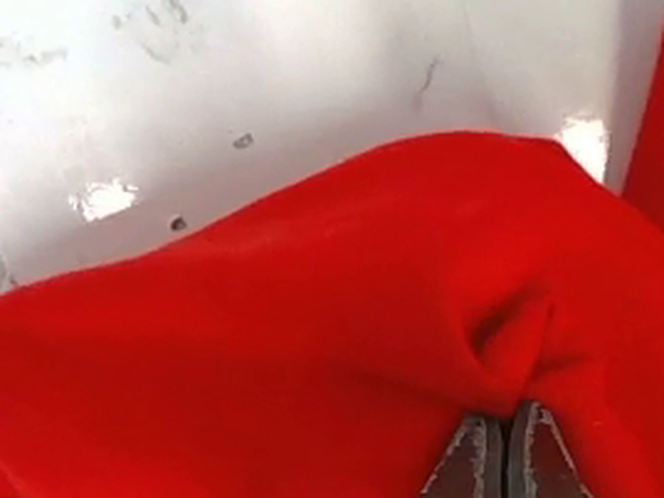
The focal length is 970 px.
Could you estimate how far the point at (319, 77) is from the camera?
8.2 inches
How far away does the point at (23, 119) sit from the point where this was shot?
8.4 inches
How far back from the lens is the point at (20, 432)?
6.7 inches
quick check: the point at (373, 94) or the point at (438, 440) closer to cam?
The point at (438, 440)
